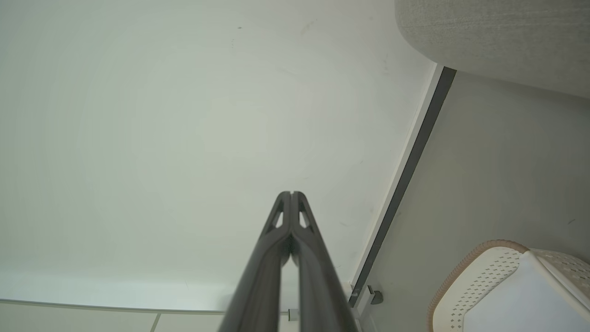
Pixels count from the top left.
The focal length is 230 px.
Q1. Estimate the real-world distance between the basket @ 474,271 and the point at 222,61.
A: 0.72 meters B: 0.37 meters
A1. A: 0.72 meters

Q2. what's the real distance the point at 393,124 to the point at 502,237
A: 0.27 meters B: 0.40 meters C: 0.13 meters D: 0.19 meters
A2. B: 0.40 meters

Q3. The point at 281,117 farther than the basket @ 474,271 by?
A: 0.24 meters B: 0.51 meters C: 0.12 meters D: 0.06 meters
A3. A: 0.24 meters

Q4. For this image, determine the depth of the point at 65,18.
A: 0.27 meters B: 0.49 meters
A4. B: 0.49 meters

